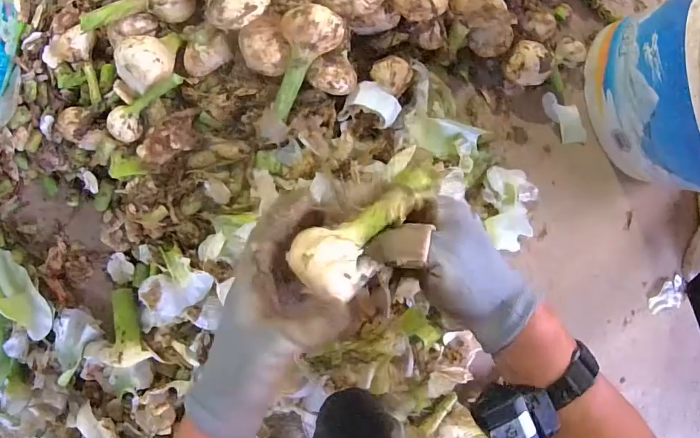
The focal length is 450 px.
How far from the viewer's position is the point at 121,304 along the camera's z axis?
43.4 centimetres

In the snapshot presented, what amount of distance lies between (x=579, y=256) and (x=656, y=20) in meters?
0.307

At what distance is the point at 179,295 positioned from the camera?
41.4 cm

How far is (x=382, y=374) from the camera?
416 mm

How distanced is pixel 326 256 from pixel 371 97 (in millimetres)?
194

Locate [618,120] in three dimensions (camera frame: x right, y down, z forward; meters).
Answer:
(0.303, -0.121, 0.435)

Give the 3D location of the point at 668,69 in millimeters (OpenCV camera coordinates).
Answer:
(300, -154, 331)

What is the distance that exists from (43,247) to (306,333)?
38.4cm

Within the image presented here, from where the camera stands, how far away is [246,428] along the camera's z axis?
0.863 ft

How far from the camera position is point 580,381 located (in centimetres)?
25.8

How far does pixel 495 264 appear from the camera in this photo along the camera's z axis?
10.67 inches

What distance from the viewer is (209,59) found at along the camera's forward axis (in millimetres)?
389

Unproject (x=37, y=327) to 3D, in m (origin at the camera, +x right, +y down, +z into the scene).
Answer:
(-0.367, 0.114, 0.417)

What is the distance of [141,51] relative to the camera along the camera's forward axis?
35.4 centimetres

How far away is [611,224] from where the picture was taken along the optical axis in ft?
1.679

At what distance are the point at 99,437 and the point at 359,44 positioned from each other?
1.707ft
